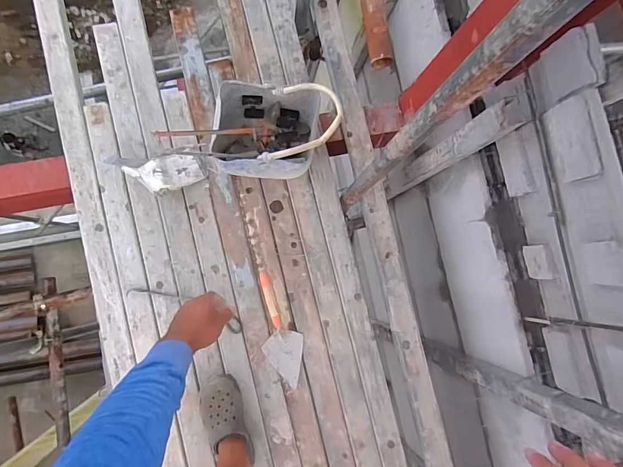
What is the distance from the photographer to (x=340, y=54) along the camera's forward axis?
1.371 m

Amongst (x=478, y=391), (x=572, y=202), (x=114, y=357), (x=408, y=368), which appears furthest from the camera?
(x=478, y=391)

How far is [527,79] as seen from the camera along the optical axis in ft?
3.464

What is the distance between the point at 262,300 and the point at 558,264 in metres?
0.832

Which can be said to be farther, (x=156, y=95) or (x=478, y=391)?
(x=478, y=391)

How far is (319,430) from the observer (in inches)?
48.32

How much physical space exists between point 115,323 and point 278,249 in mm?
539

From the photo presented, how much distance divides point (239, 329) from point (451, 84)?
3.053 feet

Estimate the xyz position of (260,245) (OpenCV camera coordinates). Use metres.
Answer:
(-0.166, 0.038, 1.251)

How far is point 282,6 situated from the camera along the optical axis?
1355 mm

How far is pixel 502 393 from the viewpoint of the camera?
1.244 meters

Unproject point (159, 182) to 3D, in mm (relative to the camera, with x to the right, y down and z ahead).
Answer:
(-424, -142, 1079)

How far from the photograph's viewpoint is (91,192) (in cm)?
118.3

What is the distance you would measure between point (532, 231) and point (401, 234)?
779 mm

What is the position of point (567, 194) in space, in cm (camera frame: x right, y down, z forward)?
(62.8, -9.5, 100.6)

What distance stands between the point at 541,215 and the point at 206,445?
3.852 ft

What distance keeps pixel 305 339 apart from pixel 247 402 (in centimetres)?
25.9

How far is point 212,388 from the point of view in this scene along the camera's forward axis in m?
1.130

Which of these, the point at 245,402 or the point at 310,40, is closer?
the point at 245,402

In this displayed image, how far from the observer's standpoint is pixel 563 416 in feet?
3.311

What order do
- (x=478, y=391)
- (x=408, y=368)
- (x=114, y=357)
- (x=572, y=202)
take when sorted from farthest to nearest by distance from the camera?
1. (x=478, y=391)
2. (x=408, y=368)
3. (x=114, y=357)
4. (x=572, y=202)

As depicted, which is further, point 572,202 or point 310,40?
point 310,40

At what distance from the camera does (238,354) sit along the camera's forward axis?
121.1 cm
